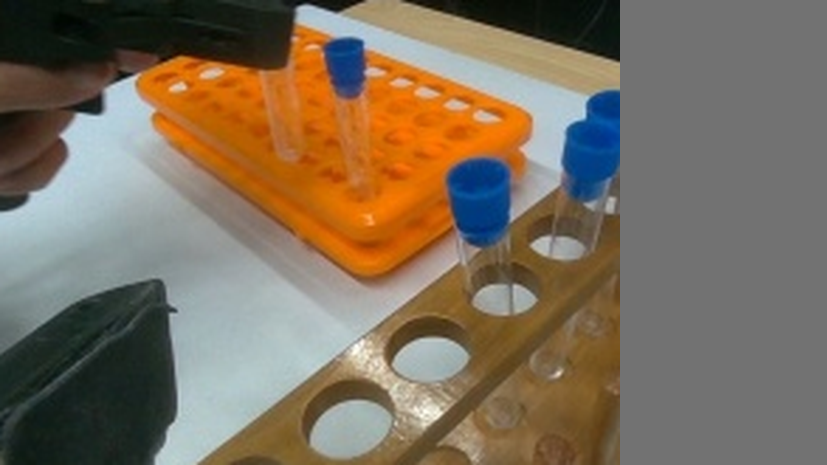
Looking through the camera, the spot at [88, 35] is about 21.4 centimeters away.
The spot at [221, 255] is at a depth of 34.8 centimeters.
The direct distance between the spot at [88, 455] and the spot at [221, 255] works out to 27.8 centimeters.
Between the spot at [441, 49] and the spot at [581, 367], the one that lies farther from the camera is the spot at [441, 49].
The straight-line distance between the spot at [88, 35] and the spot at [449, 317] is 14.7 centimeters.
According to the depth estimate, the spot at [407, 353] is 26.8 centimeters from the camera.
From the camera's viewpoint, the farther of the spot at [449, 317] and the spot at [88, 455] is the spot at [449, 317].
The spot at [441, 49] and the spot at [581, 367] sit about 34.5 centimeters from each other.
